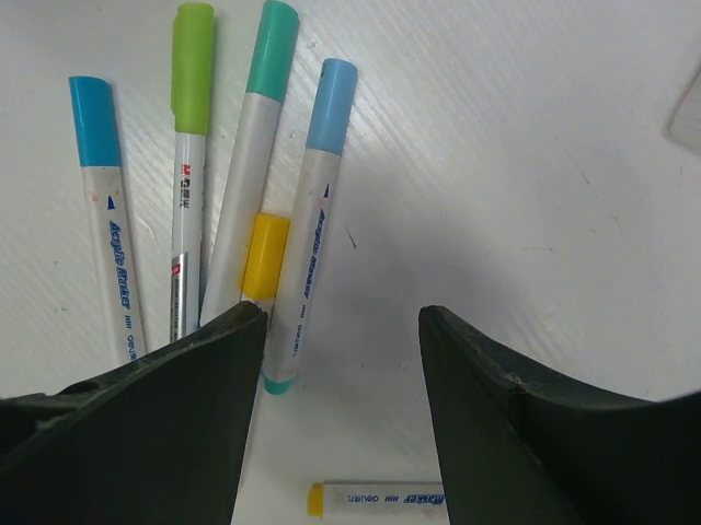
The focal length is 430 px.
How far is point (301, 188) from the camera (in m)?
0.15
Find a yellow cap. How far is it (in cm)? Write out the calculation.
Location: (268, 240)
Opposite edges: (249, 254), (281, 261)
Size in the image = sqrt((281 - 249)^2 + (261 - 254)^2) = 33 px
True size: about 1.2 cm
Distance = focal length * true size / size in the image = 430 * 1.2 / 33 = 15.6 cm
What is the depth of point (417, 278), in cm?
16.3
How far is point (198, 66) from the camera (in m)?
0.14
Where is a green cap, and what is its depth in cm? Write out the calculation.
Location: (193, 24)
Opposite edges: (172, 67), (211, 69)
Size in the image = sqrt((211 - 172)^2 + (69 - 67)^2) = 39 px
True size: about 1.3 cm
Distance = focal length * true size / size in the image = 430 * 1.3 / 39 = 14.3 cm
